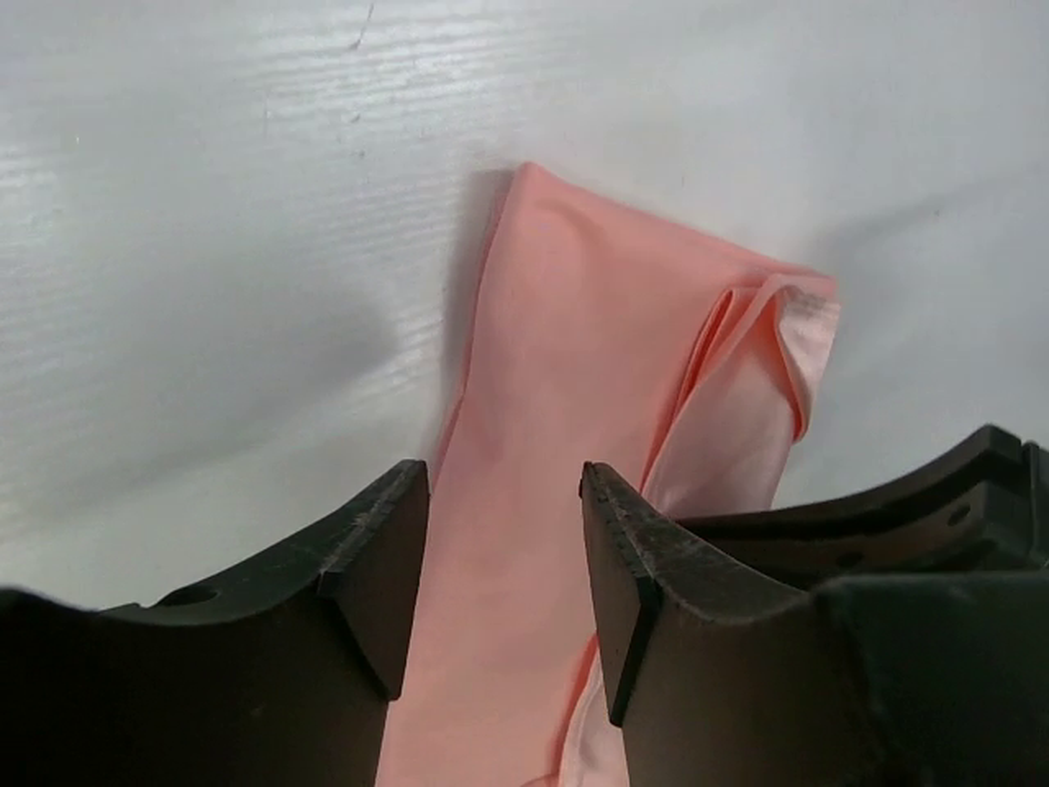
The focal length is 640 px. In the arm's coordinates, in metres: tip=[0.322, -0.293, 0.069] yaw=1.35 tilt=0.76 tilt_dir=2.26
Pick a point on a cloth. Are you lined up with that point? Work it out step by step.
Cloth: at (649, 348)
Going straight down, the gripper lands at: (414, 404)
Offset right in the image ≈ 0.089 m
Offset up in the image ≈ 0.008 m
Image right, in the arm's axes = (cos(yaw), sin(yaw)) = (cos(1.35), sin(1.35)) = (0.219, 0.976)
Image up, in the arm's axes = (-sin(yaw), cos(yaw)) = (-0.976, 0.219)
Move = offset right × image right + offset up × image up = 0.089 × (0.219, 0.976) + 0.008 × (-0.976, 0.219) = (0.012, 0.089) m
New position = tip + move = (0.322, -0.293) + (0.012, 0.089) = (0.334, -0.204) m
Length of the move = √(0.012² + 0.089²) = 0.090 m
Lined up (within 0.02 m)? 0.090 ≥ 0.02, so no
